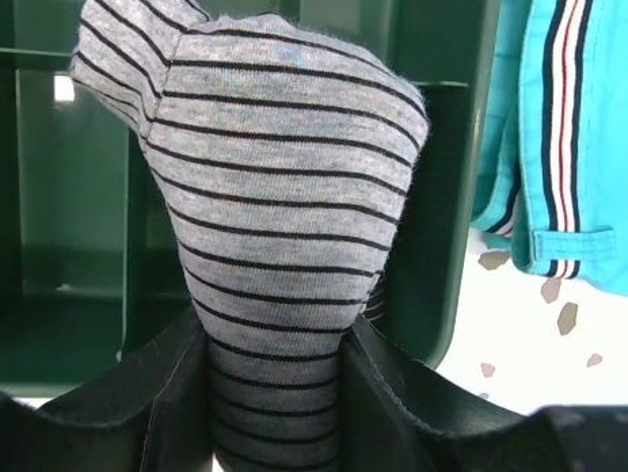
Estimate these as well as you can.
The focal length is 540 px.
Of the spot at (590,200) and the spot at (345,266), which sits deeper in the scene?
a) the spot at (590,200) b) the spot at (345,266)
a
Please compare the spot at (476,83) and the spot at (121,21) and say which is nearer to the camera.
a) the spot at (121,21) b) the spot at (476,83)
a
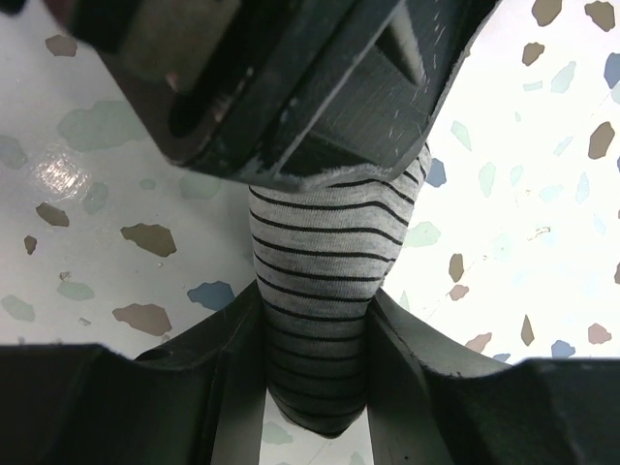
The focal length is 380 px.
Of the spot at (372,131) and the spot at (510,234), which sits deeper in the scene?
a) the spot at (510,234) b) the spot at (372,131)
a
Please compare the spot at (415,345) and the spot at (463,339) and say which is nearer to the camera.
a) the spot at (463,339) b) the spot at (415,345)
b
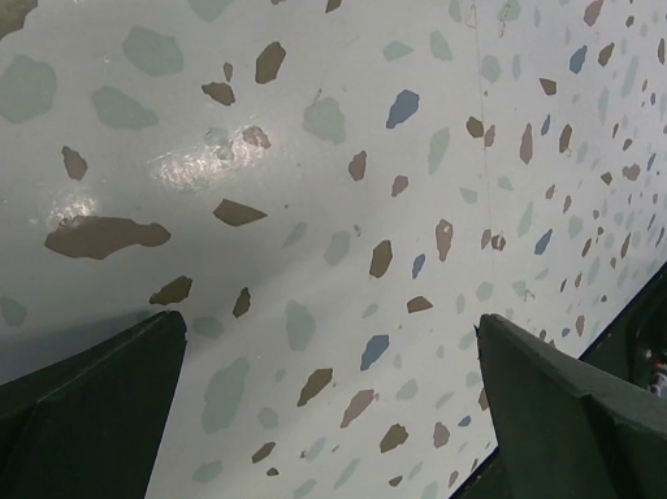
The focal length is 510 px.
Of the spot at (459,242) and the spot at (449,419), which sits deeper in the scene?
a) the spot at (449,419) b) the spot at (459,242)
a
Please compare the spot at (165,465) and the spot at (37,139) and say which is nearer to the camera.
a) the spot at (37,139) b) the spot at (165,465)
a
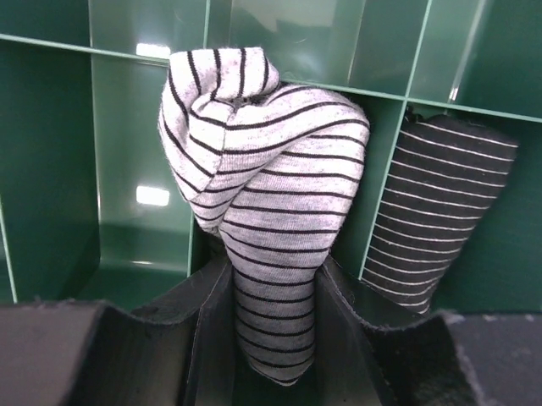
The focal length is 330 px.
Of the spot at (296,270) and the spot at (446,293), which sits deeper in the scene?
a) the spot at (446,293) b) the spot at (296,270)
a
Please compare the spot at (196,203) and the spot at (166,278) and say which is nearer to the camera.
a) the spot at (166,278) b) the spot at (196,203)
b
